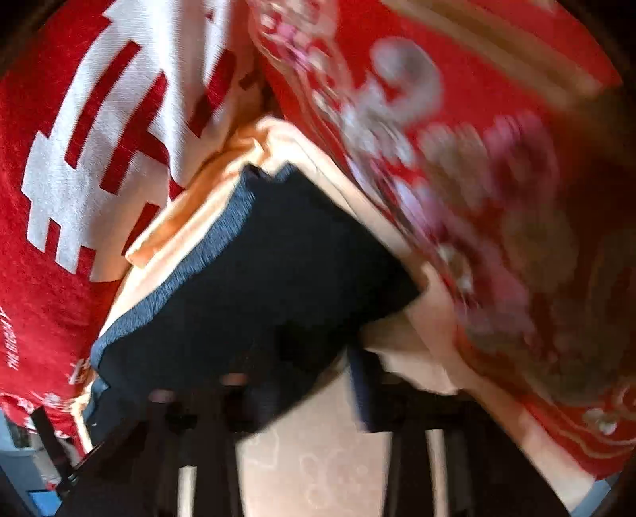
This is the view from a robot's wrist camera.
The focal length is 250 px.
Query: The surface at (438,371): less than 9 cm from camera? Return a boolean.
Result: false
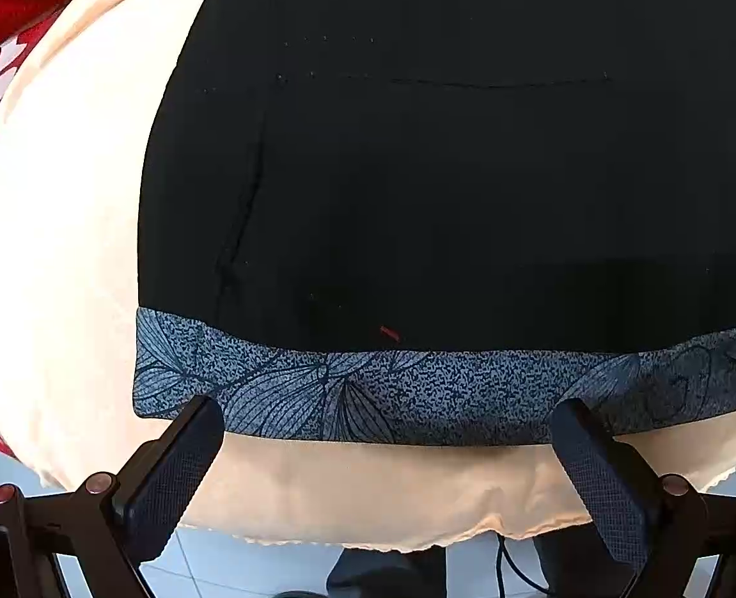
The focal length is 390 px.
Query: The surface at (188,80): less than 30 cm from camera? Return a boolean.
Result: true
